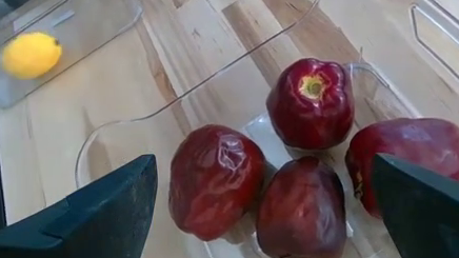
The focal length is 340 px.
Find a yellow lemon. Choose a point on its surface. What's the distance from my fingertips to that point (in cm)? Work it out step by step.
Where the fingertips would meet: pixel (271, 170), depth ≈ 10.9 cm
Yellow lemon: pixel (32, 53), depth ≈ 40.1 cm
Ahead = object depth - fingertip depth = 40.1 - 10.9 = 29.2 cm
Right of the fingertips ≈ -25.5 cm
Down from the fingertips ≈ -8.8 cm
Total distance = sqrt(ahead^2 + right^2 + down^2) = sqrt(29.2^2 + (-25.5)^2 + (-8.8)^2) = 39.8 cm
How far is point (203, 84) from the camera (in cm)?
36.1
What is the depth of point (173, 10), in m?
0.415
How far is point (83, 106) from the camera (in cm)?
39.7
